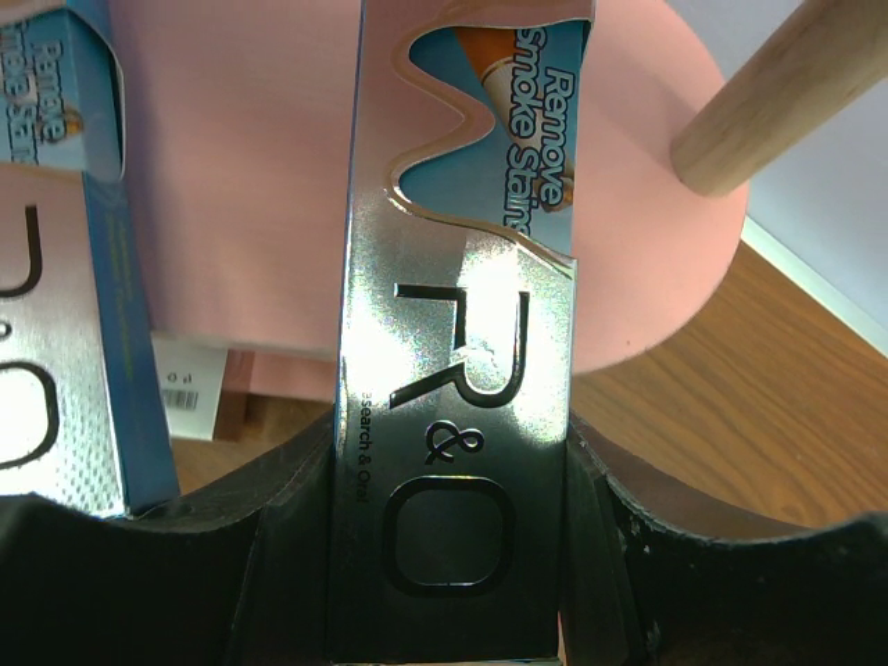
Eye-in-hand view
Prompt: How far am I from the blue-and-silver cardboard toothpaste box at column 458, row 347, measured at the fingertips?
Response: That's about 0.046 m.

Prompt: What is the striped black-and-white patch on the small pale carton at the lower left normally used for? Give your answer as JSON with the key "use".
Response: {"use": "being scanned to identify a product"}

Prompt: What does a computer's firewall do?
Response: A firewall monitors network traffic and blocks connections that its rules don't allow.

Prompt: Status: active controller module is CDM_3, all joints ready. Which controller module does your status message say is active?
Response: The active controller module is CDM_3.

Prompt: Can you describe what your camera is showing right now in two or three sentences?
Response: A shiny silver and blue box marked 'R&D' is between two dark gripper fingers, with a similar box to its left. Behind them is a pink surface with a rounded end and a wooden rod rising from it. Below that is a brown wood-grain surface, with a pale wall at the upper right.

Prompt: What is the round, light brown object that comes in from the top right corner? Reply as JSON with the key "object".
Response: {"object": "wooden rod"}

